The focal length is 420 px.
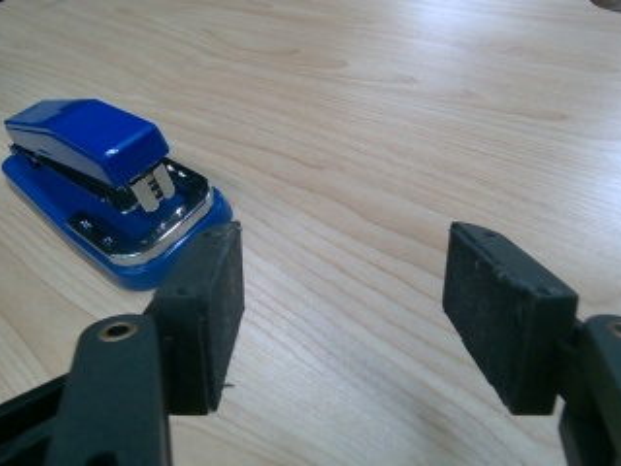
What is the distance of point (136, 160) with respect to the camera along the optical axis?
144 mm

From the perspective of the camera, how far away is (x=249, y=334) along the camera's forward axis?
0.149 m

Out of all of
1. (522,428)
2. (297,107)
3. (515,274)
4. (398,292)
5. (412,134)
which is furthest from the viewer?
(297,107)

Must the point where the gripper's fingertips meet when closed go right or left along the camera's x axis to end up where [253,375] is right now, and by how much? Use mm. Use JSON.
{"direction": "left", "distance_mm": 28}

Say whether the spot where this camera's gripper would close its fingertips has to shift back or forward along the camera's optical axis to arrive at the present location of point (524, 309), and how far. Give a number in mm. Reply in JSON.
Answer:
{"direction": "back", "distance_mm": 40}

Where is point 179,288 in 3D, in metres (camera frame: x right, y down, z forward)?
(-0.023, 0.010, 0.074)

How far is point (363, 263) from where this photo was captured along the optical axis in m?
0.165

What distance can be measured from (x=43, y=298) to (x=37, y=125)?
0.070 m

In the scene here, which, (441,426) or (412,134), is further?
(412,134)

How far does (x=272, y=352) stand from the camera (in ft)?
0.471

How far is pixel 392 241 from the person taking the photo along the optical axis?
6.71 inches

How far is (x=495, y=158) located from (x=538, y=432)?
4.85 inches

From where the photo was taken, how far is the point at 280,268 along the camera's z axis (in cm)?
16.8

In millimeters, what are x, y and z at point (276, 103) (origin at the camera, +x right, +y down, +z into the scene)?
(-20, -77, 251)

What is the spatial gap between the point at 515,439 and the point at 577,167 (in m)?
0.127

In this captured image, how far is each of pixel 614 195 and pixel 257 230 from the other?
151 mm

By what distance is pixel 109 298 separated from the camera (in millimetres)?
168

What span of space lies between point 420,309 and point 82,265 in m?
0.142

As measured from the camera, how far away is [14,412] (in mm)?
62

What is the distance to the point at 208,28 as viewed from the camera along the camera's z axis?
340 millimetres

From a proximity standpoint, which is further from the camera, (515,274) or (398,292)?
(398,292)

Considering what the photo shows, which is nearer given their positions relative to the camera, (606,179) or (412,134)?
(606,179)

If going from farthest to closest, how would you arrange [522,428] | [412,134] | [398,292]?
1. [412,134]
2. [398,292]
3. [522,428]

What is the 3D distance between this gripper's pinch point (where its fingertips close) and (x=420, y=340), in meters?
0.048

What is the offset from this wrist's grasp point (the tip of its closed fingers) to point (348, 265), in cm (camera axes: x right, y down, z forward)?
(0.6, 0.4, 5.3)

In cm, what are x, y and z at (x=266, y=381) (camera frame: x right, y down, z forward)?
(-1.4, 4.8, 13.6)
